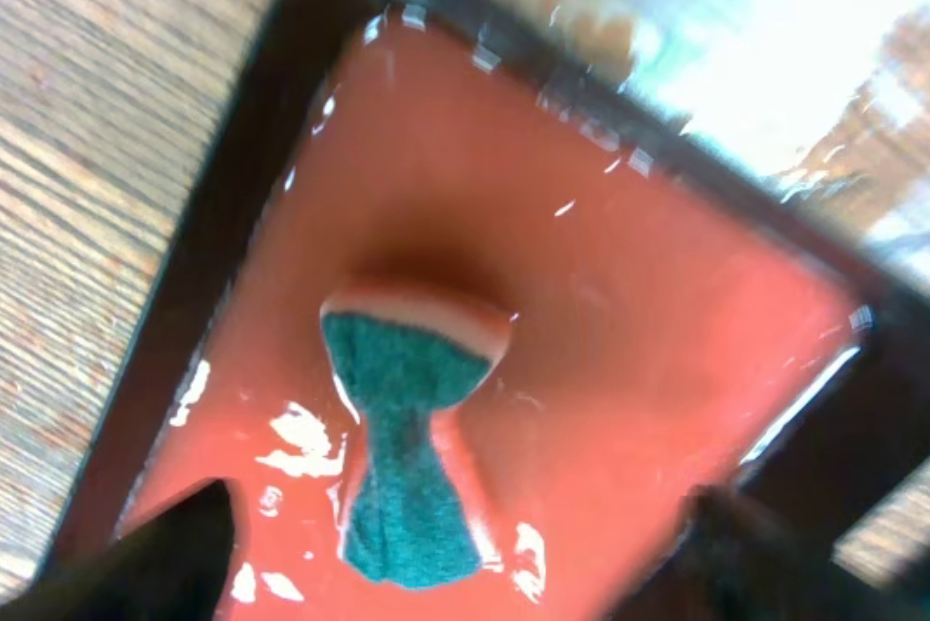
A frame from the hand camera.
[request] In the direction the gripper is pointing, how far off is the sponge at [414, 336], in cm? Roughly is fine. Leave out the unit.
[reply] 6
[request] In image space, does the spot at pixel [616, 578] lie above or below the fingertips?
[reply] below
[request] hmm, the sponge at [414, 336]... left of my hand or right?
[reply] left
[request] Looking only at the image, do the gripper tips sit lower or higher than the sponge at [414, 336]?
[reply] lower
